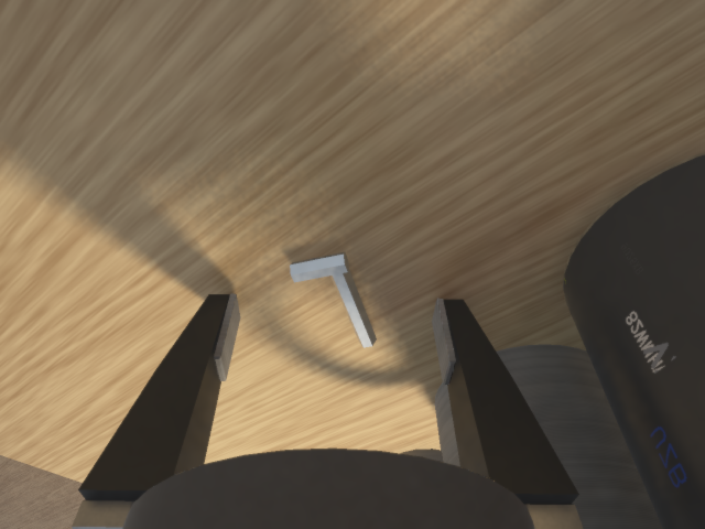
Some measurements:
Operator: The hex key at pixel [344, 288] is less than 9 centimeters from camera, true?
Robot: no
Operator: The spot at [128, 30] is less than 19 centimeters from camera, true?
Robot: yes
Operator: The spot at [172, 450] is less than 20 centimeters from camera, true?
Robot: yes
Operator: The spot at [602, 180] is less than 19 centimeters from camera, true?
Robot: yes
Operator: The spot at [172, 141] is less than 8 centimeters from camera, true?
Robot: no
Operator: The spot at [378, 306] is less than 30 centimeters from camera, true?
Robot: yes
